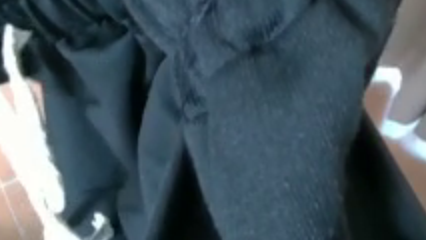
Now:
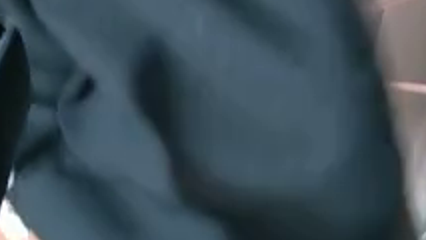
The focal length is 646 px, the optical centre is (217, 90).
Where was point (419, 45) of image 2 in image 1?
out of view
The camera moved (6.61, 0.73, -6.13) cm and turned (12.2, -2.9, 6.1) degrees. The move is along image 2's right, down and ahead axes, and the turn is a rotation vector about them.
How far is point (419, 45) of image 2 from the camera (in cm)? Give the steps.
In image 1: out of view, so can't triangulate
Depth ≈ 108.3 cm
